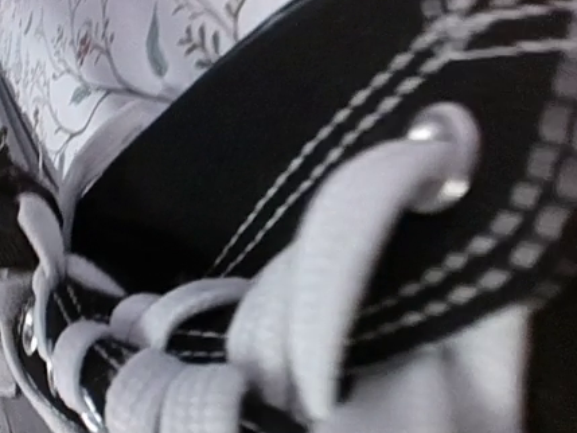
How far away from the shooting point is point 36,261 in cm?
8.7

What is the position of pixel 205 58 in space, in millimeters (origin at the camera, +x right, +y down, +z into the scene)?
(-23, -43, 119)

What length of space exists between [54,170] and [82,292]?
0.175m

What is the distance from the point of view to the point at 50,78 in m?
0.233

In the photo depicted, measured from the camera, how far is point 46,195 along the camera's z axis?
8.8cm

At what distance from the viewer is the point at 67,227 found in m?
0.093

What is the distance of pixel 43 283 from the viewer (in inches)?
3.21

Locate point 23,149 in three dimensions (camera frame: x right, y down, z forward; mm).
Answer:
(-193, -51, 295)

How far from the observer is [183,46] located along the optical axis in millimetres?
127

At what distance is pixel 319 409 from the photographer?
0.048m

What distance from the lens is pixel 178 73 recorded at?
0.424ft

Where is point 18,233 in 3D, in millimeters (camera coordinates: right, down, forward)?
(-55, 3, 82)

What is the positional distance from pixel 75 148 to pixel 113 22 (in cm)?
6.3

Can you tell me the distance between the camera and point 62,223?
3.53 inches
